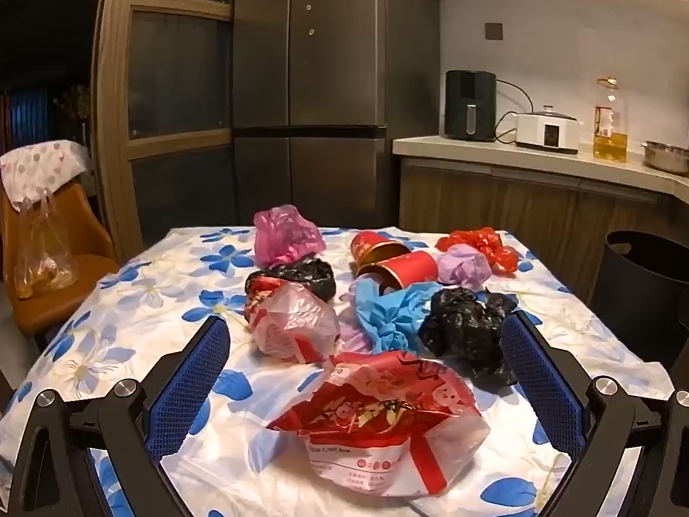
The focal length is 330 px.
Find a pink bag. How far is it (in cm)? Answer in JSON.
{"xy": [287, 236], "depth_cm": 49.4}
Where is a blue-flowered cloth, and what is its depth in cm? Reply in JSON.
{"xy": [259, 478], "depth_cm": 17.8}
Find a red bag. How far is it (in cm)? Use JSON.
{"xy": [389, 423], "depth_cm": 19.5}
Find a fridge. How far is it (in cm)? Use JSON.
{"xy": [335, 2], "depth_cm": 94.6}
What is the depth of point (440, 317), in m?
0.317
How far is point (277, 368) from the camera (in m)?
0.292
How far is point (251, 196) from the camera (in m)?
1.389
